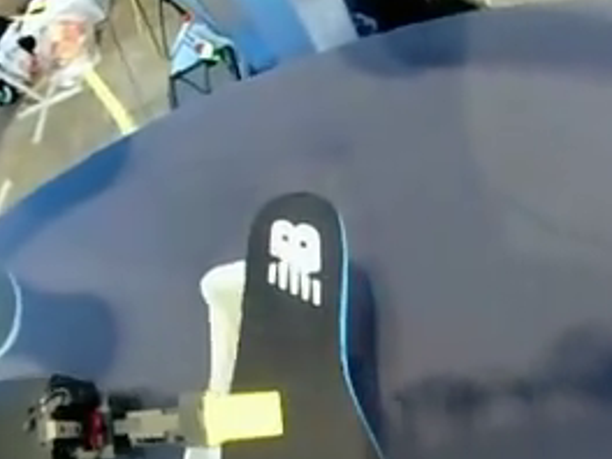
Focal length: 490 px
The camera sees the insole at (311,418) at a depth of 0.230m.
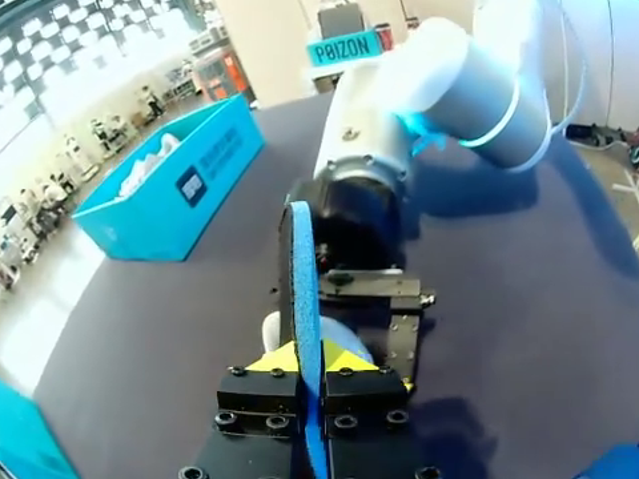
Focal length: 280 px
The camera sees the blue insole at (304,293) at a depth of 0.100m.
